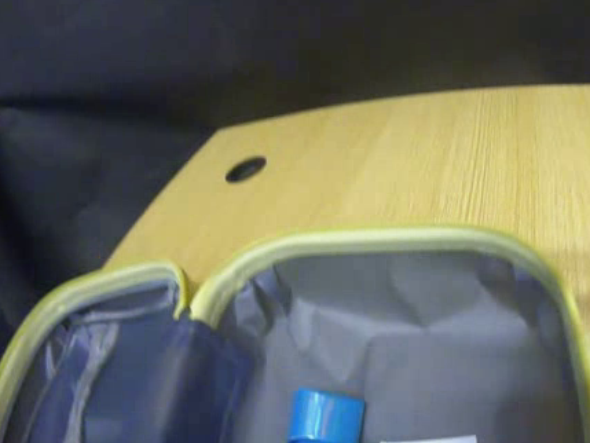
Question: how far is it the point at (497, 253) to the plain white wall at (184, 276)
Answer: I can't tell, because I don't see any plain white wall.

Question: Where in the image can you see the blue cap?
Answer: (329, 417)

